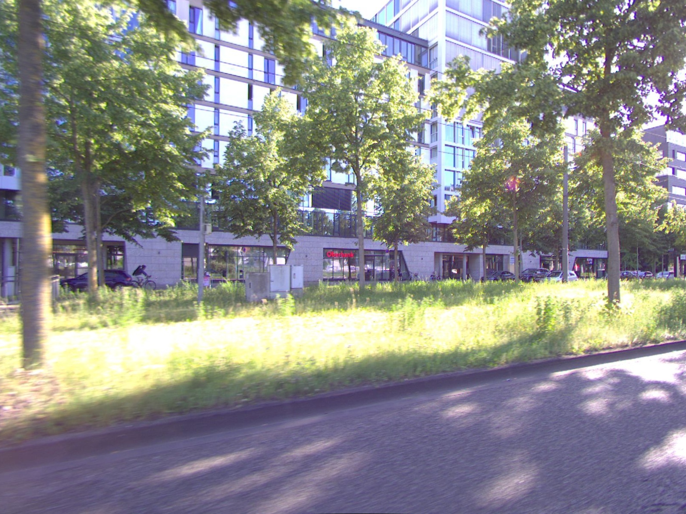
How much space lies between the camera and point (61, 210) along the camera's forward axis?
2424 cm

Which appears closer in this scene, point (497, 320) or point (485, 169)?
point (497, 320)

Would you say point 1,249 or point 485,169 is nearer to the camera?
point 485,169

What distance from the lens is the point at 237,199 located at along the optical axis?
1055 inches

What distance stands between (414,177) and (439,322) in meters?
27.9

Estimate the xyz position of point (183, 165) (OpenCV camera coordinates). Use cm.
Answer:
(-553, -307, 1497)

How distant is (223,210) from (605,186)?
24555mm

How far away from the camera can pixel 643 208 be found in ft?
151

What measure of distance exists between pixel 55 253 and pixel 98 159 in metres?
27.5

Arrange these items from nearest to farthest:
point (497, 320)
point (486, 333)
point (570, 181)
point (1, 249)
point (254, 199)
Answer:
point (486, 333), point (497, 320), point (254, 199), point (570, 181), point (1, 249)

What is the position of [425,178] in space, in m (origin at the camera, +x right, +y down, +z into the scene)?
(6.37, -5.83, 32.31)

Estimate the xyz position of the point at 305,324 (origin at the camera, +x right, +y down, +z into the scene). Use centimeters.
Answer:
(-76, 131, 861)

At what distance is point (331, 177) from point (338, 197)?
2272 millimetres

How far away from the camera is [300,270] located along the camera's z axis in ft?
53.9

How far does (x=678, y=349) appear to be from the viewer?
6917 millimetres

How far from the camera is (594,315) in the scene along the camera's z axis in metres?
7.60

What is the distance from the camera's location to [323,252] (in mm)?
46067

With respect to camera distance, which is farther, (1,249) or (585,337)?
(1,249)

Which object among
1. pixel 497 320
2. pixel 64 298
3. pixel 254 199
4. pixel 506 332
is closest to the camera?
pixel 506 332

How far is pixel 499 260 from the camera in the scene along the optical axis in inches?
2337

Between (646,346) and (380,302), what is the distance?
23.4 ft

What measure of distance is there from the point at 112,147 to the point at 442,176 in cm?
4208

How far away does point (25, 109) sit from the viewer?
4237 mm
